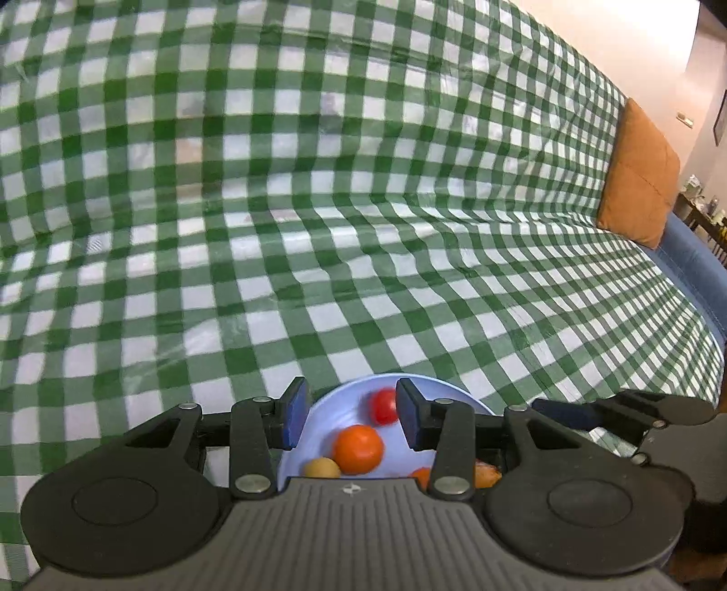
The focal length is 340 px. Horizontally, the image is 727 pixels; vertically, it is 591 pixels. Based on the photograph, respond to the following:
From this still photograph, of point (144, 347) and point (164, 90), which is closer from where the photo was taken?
point (144, 347)

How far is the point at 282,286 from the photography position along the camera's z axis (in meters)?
0.346

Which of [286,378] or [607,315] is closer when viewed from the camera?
[286,378]

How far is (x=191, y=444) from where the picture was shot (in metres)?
0.072

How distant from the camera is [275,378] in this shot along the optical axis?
0.885 ft

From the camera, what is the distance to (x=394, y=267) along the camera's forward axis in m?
0.402

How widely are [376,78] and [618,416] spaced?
463mm

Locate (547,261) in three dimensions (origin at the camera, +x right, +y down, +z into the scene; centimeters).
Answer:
(34.8, -7.4, 53.7)

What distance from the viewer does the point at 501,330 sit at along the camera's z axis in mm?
373

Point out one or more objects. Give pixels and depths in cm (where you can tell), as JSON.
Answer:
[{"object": "pale blue bowl", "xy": [349, 391], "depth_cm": 25.6}, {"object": "green-and-white checked cloth", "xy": [363, 227], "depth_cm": 43.1}, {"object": "orange cushion", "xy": [638, 175]}]

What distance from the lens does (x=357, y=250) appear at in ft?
1.328

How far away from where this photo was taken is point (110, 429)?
0.652 ft

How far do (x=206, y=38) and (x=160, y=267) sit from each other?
26.5 centimetres

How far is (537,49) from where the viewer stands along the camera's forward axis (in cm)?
44.3

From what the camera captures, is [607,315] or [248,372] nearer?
[248,372]

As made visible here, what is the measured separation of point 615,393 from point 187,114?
0.638m

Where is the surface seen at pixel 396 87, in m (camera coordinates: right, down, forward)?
(0.059, -0.304, 0.406)

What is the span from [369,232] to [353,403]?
0.795 feet
